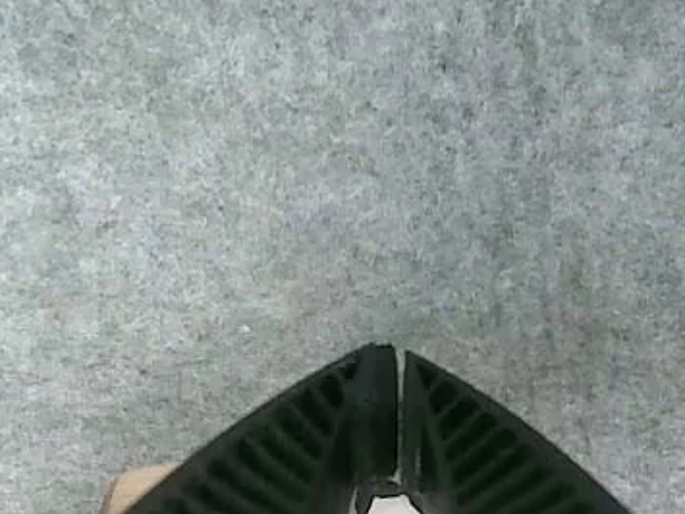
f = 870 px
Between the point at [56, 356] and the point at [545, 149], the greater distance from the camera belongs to the point at [56, 356].
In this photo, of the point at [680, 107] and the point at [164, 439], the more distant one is the point at [164, 439].
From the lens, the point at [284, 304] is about 232 millimeters away.
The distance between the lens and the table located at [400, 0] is 195 millimeters.
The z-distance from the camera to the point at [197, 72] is 210 millimeters.
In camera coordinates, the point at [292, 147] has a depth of 214 millimeters.
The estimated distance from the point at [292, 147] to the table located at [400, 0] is 44 millimeters.
